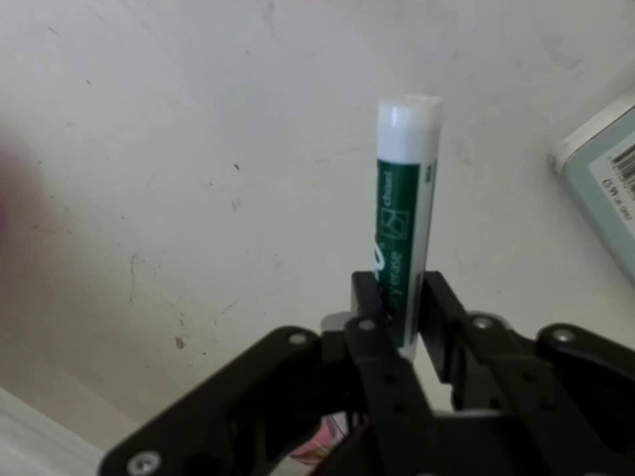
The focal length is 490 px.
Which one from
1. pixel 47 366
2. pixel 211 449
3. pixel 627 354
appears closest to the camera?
pixel 211 449

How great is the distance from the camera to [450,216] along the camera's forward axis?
0.227 m

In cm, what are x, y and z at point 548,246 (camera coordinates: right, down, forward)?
(11.3, 0.4, 23.9)

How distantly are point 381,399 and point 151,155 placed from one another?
0.150m

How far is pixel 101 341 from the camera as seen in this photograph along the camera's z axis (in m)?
0.241

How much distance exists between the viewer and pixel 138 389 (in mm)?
258

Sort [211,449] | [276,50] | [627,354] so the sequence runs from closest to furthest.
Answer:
1. [211,449]
2. [627,354]
3. [276,50]

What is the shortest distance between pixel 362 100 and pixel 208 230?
0.289ft

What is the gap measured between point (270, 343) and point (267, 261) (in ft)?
0.371

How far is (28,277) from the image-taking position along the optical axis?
0.221 meters

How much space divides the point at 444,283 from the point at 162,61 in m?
0.132

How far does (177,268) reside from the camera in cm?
22.6

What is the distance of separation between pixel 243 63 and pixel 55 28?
68 millimetres

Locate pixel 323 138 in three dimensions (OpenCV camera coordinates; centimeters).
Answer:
(0.3, -4.2, 20.4)

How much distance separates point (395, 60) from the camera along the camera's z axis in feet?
0.630

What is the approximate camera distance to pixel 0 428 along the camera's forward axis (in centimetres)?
17.2

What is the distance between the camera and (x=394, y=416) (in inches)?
3.40

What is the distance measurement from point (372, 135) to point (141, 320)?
0.142m

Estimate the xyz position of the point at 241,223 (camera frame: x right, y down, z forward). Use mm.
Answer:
(-34, -7, 219)

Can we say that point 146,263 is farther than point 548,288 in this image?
No

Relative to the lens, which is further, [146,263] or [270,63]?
[146,263]

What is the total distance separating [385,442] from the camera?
0.078m

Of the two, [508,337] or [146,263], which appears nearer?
[508,337]
